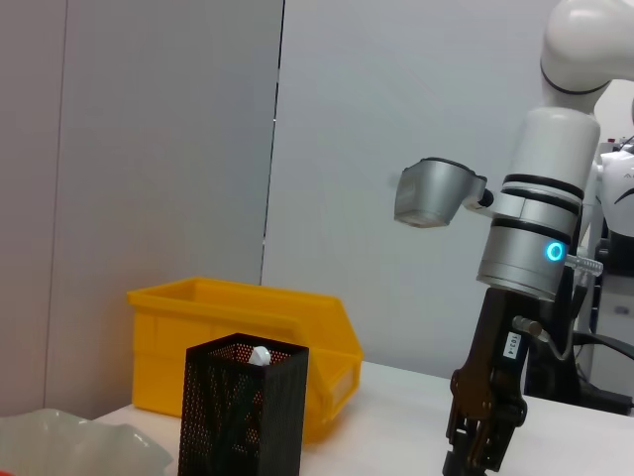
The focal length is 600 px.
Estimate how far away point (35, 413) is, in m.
0.45
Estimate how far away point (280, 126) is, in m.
0.91
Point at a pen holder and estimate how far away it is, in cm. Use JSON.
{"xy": [243, 407], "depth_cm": 43.8}
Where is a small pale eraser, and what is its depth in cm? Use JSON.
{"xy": [261, 356], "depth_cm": 42.8}
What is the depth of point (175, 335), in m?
0.58
